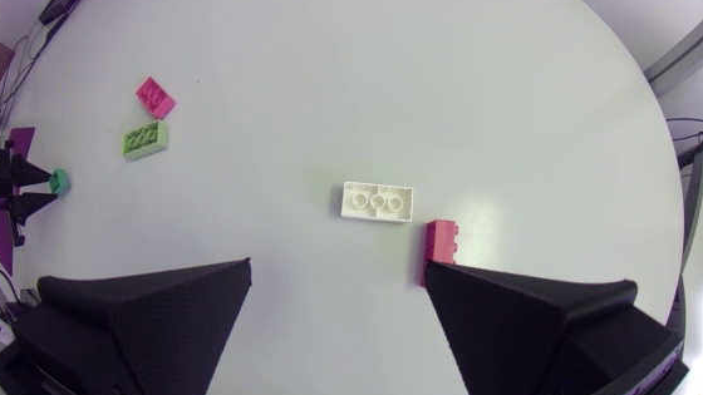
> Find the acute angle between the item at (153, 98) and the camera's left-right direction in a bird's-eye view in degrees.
39°.
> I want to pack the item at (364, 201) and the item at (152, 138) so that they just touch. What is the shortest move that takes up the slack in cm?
21.5 centimetres.
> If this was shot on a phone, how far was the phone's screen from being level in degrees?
11°.
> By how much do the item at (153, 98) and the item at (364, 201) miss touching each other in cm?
23.9 centimetres.
